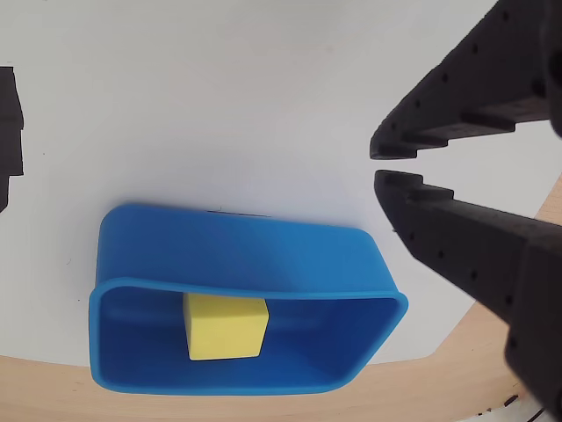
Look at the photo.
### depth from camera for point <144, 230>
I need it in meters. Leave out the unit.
0.258

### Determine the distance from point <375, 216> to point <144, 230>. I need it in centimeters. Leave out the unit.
23.6

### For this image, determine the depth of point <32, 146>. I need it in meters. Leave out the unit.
0.245

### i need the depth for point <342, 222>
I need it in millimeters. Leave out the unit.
329

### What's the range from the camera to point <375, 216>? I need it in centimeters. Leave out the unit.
33.1

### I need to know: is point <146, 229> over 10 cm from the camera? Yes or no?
Yes.

